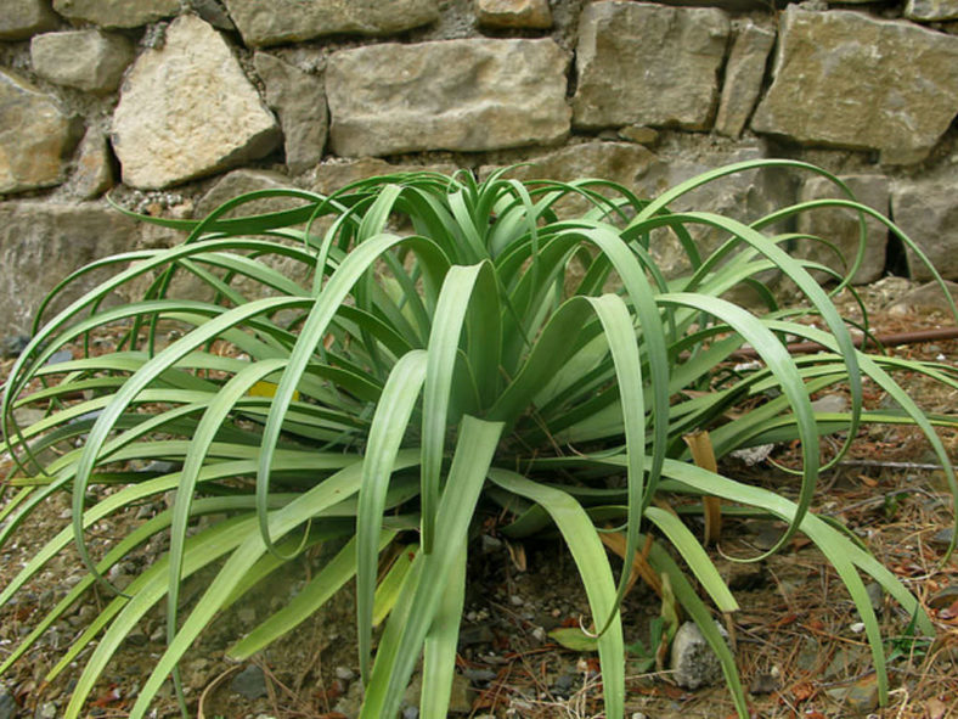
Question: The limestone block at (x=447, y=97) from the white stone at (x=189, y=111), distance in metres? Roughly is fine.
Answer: 0.4

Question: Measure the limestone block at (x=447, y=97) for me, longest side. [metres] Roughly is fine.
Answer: 0.3

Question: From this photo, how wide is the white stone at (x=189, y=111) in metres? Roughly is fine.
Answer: 0.2

